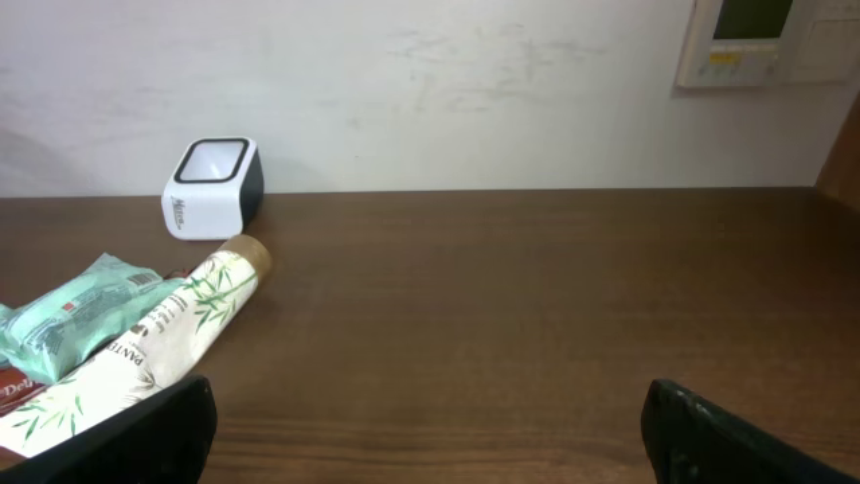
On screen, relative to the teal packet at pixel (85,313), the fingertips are lower.
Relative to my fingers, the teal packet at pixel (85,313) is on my left.
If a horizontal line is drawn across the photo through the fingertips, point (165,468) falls below it.
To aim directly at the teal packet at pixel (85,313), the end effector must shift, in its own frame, down.
